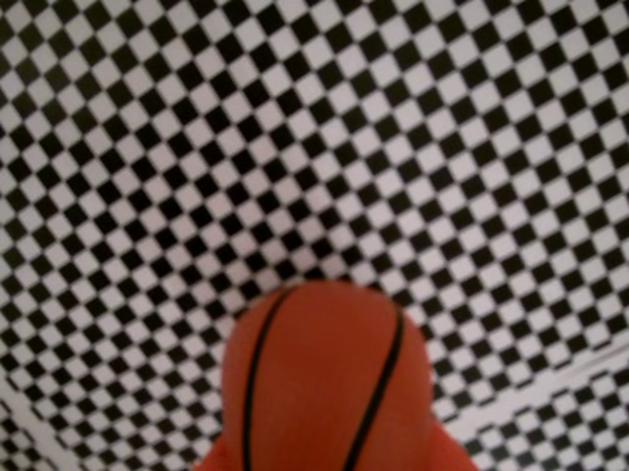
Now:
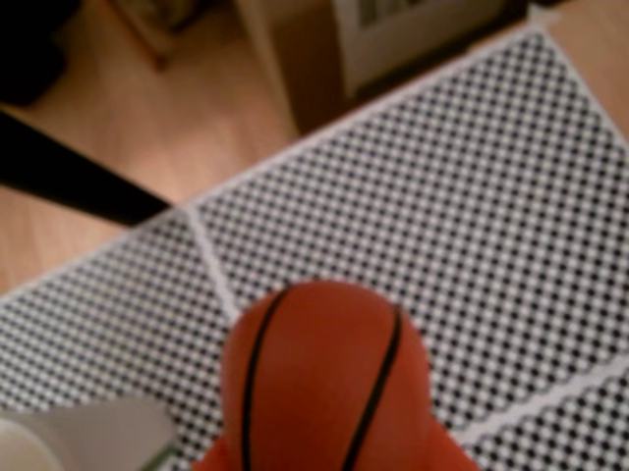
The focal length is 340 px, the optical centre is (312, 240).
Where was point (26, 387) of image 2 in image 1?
out of view
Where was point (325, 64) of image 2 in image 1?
out of view
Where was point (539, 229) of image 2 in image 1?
[583, 56]
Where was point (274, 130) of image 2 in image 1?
out of view
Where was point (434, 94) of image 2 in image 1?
out of view
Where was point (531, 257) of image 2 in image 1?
[557, 128]
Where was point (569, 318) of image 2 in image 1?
[612, 253]
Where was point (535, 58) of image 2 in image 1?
out of view
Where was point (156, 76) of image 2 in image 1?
out of view
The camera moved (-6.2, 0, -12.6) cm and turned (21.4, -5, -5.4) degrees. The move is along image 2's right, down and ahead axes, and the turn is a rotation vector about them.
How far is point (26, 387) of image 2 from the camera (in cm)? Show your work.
In image 1: out of view, so can't triangulate
Depth by eye ≈ 25.2 cm
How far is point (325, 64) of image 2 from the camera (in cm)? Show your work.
In image 1: out of view, so can't triangulate
Depth by eye ≈ 36.2 cm
